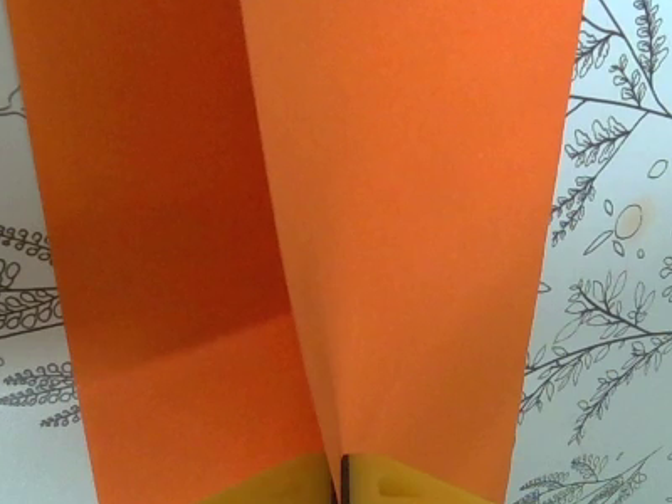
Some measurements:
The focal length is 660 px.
Q: Given 5 centimetres, is the point at x=155, y=382 nearer the camera than that? Write 1 for yes and 0 for no.
A: 0
Q: What's the camera's distance to the point at x=387, y=471?
A: 8.4 centimetres.
Q: Give the depth of the point at x=26, y=316 relative to the camera.
A: 9.6 centimetres.
